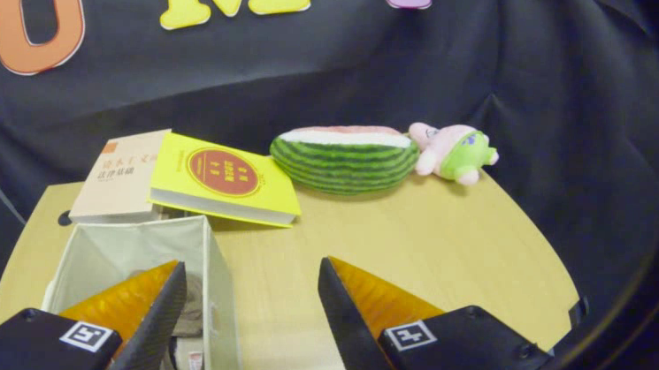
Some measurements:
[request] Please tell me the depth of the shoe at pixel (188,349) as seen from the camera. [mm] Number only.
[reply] 300
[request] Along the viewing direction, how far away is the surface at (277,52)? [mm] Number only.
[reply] 621
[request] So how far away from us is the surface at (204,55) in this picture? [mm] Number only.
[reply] 560
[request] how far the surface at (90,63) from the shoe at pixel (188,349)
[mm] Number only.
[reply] 717
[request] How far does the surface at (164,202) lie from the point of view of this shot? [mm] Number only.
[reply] 399
